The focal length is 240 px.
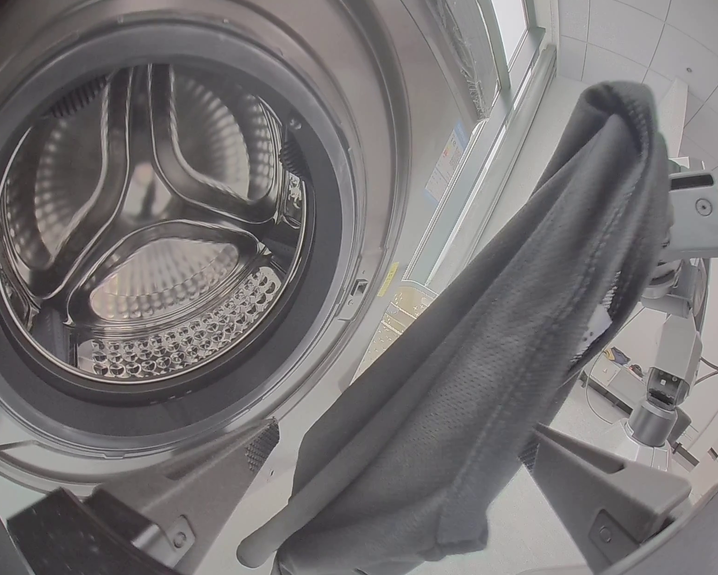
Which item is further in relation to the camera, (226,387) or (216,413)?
(226,387)

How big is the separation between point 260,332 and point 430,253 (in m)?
1.829

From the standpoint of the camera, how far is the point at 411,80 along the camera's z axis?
0.168m

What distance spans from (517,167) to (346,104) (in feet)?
7.608

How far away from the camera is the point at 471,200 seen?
177.0 centimetres

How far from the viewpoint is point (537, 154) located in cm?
164.4

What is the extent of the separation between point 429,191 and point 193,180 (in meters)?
0.363

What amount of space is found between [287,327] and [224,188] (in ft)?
0.927

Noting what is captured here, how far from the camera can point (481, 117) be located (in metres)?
0.273

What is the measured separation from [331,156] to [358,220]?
0.077 m

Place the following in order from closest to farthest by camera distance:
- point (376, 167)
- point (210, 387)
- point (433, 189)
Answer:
point (376, 167)
point (210, 387)
point (433, 189)

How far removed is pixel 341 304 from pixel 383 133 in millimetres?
191

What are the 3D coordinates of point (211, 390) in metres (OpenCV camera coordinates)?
(-0.173, 0.116, 0.244)

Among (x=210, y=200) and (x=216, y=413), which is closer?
(x=216, y=413)

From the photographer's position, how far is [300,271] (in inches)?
11.44

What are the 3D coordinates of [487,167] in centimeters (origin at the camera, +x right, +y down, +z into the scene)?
(101.3, -99.5, 167.5)

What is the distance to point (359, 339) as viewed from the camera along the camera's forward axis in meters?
0.376

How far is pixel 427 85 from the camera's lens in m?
0.181

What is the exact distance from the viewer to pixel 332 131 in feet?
0.518

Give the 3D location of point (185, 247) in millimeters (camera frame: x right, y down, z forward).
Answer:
(-310, -73, 383)

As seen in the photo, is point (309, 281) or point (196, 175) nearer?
point (309, 281)

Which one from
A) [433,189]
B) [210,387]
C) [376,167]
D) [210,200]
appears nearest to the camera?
[376,167]

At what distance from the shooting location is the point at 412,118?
0.649ft
